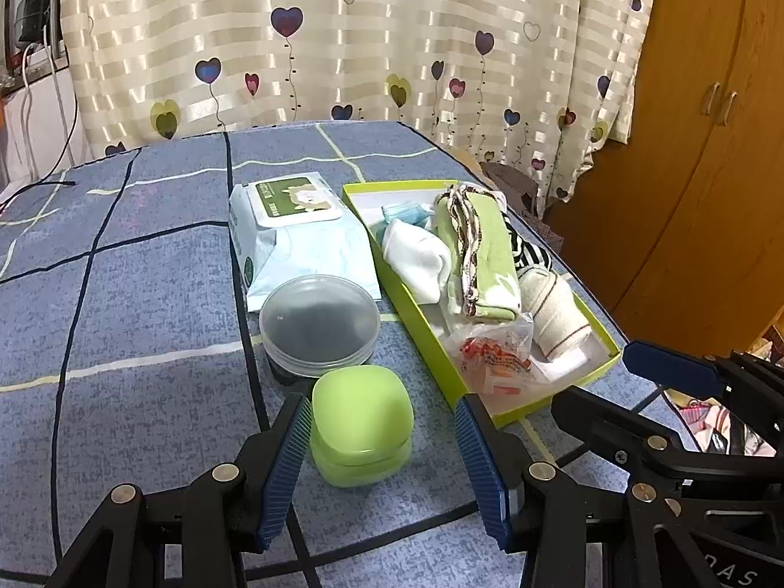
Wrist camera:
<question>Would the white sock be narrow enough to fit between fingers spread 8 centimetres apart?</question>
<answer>Yes</answer>
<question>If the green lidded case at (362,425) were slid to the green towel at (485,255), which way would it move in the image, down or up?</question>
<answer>Up</answer>
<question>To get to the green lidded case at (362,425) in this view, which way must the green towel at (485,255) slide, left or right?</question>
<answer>Left</answer>
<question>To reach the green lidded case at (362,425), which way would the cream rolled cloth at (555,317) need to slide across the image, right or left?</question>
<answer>Left</answer>
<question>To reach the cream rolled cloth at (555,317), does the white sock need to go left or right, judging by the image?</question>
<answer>Right</answer>
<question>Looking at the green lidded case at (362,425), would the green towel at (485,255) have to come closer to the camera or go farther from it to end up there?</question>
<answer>Closer</answer>
